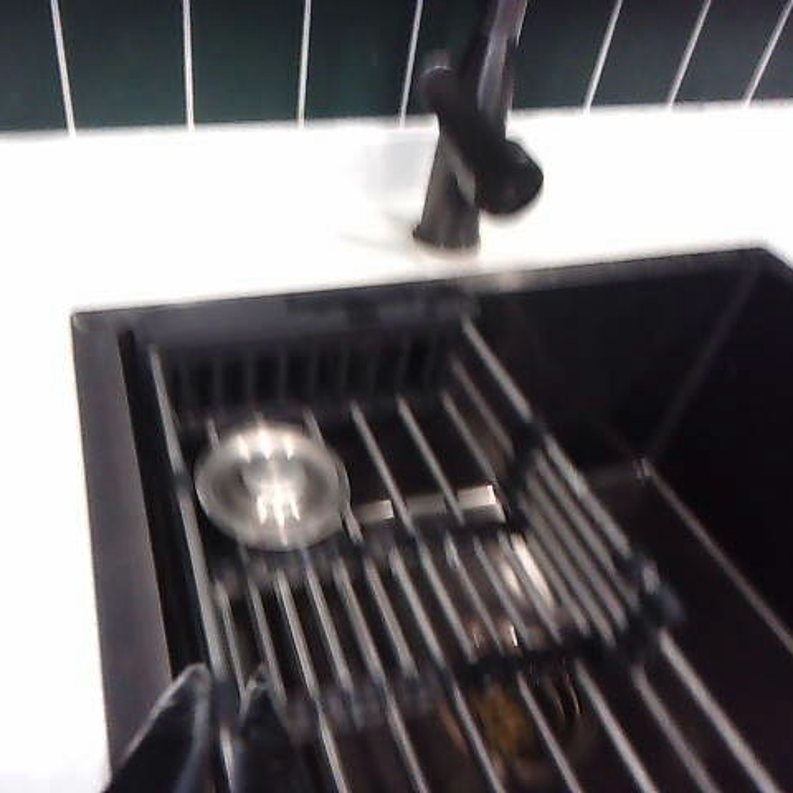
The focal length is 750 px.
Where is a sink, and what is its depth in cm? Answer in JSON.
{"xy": [99, 496], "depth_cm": 32.9}
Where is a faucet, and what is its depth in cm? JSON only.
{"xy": [471, 141], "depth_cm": 41.4}
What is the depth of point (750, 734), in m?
0.48
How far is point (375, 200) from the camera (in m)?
0.57
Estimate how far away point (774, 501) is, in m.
0.55
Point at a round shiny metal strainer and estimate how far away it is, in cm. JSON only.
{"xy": [271, 483], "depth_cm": 41.4}
